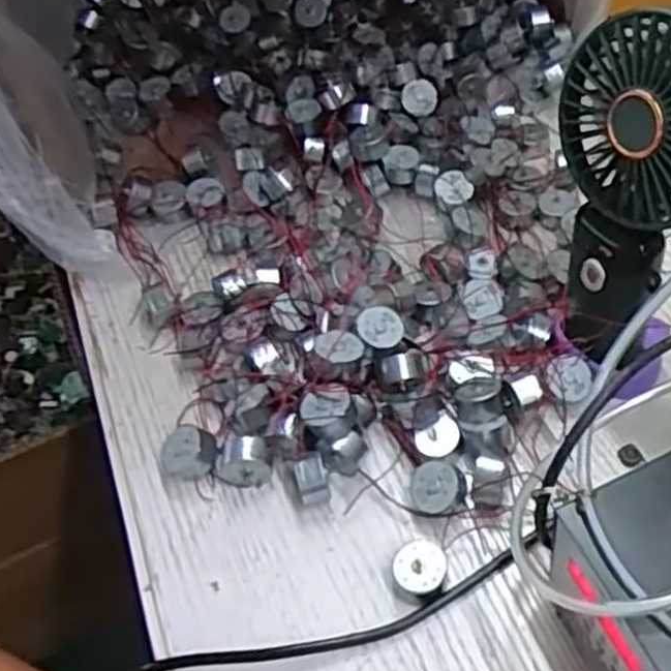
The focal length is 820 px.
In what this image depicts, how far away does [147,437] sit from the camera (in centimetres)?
42.7

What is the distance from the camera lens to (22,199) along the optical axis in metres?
0.47

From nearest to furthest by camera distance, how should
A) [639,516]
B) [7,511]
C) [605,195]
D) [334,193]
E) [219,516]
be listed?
[639,516]
[605,195]
[219,516]
[334,193]
[7,511]

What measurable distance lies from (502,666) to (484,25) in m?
0.41

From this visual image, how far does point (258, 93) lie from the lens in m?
0.53

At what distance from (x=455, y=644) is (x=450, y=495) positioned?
6.1cm

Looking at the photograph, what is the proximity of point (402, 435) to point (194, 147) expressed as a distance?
0.792ft

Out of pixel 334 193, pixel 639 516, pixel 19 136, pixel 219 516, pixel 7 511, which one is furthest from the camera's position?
pixel 7 511

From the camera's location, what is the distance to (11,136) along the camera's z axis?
0.44 metres

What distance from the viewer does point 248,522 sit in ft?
1.29

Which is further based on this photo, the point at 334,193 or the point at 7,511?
the point at 7,511

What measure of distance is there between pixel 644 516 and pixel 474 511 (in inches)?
3.62

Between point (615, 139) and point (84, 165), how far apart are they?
30.2 cm

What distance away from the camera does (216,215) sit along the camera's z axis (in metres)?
0.51

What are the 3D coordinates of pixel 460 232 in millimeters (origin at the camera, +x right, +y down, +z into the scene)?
(73, -59, 460)

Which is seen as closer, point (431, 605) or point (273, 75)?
point (431, 605)

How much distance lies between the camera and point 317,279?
1.442ft

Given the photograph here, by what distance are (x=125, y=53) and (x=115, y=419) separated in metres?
0.27

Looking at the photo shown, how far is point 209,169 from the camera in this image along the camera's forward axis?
0.52 meters

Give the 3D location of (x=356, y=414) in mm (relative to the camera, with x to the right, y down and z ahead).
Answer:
(12, 36, 385)

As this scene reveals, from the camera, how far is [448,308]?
43.8 centimetres

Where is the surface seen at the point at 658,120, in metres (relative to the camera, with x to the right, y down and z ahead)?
(0.126, -0.084, 0.298)

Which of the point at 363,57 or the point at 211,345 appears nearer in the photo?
the point at 211,345
